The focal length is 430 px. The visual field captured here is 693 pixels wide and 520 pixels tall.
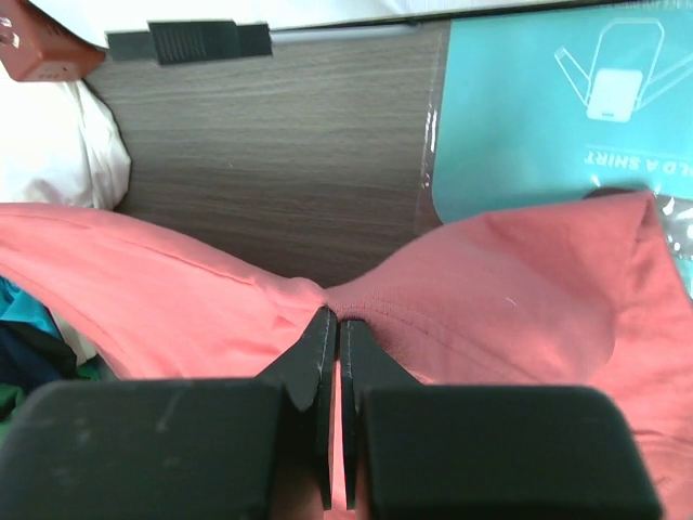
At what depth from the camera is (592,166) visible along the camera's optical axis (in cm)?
22.1

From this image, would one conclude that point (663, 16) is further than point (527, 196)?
No

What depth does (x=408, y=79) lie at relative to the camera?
25.0 cm

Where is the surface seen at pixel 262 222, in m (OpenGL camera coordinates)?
(-0.072, 0.031, -0.355)

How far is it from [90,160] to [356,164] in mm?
276

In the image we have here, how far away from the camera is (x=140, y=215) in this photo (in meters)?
0.44

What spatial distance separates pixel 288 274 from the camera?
364 mm

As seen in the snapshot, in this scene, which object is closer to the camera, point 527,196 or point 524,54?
point 524,54

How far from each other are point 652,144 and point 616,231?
1.76 inches

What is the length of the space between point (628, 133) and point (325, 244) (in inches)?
8.09

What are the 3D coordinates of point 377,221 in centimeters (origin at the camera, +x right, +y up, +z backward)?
(2.1, 2.7, -29.9)

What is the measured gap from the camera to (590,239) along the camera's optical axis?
223 mm

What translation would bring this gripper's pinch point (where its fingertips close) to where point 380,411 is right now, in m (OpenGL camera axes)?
(0.005, 0.005, 0.114)

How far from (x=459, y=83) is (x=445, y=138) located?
31 mm

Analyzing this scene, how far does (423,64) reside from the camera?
24.2 centimetres

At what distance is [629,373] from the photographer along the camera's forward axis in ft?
0.84

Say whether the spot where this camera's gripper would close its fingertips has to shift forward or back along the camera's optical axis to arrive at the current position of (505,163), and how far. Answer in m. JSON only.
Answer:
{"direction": "forward", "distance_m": 0.093}

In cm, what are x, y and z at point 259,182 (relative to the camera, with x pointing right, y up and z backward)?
(-7.1, 6.2, -33.9)

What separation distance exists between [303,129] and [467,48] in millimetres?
122

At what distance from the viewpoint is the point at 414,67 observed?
0.25 metres

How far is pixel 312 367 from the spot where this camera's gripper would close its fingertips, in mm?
63

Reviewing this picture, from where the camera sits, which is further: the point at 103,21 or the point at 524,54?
the point at 103,21

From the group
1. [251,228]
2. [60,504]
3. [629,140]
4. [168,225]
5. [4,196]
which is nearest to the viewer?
[60,504]

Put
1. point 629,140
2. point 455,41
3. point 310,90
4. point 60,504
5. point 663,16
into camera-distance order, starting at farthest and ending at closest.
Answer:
1. point 310,90
2. point 455,41
3. point 629,140
4. point 663,16
5. point 60,504

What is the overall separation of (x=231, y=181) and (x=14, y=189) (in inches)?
10.91

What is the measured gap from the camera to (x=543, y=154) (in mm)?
230

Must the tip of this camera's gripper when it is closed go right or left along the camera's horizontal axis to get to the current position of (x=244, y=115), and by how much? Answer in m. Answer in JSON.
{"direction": "left", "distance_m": 0.076}
